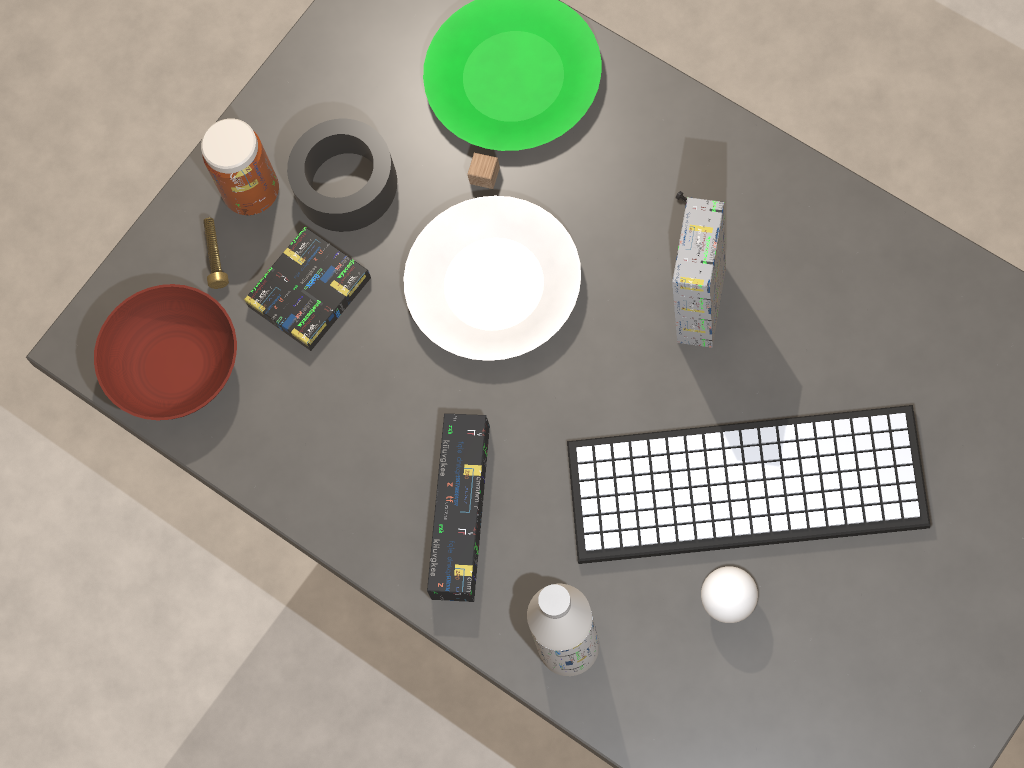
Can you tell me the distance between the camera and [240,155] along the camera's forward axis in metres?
2.404

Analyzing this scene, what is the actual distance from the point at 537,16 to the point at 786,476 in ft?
1.979

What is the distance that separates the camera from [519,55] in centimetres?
254.4

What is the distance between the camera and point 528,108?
2.521 m

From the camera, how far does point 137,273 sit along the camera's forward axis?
2503 mm

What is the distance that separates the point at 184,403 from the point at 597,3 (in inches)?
52.55

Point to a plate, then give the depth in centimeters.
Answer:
(492,278), 245.5 centimeters

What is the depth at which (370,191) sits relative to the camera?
2456 millimetres

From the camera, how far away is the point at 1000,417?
2351mm

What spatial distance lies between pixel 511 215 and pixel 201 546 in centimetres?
101.8

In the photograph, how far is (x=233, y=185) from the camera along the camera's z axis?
2435mm

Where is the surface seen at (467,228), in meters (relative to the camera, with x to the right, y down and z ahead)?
(-0.048, -0.168, 2.471)

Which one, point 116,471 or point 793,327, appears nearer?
point 793,327

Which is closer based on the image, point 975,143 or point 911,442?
point 911,442

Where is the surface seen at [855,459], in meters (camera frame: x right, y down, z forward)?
(0.351, 0.077, 2.336)

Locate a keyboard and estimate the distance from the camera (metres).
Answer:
[747, 484], 2.338 metres

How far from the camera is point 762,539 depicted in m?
2.316

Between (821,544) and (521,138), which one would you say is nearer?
(821,544)

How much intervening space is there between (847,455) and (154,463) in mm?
1320
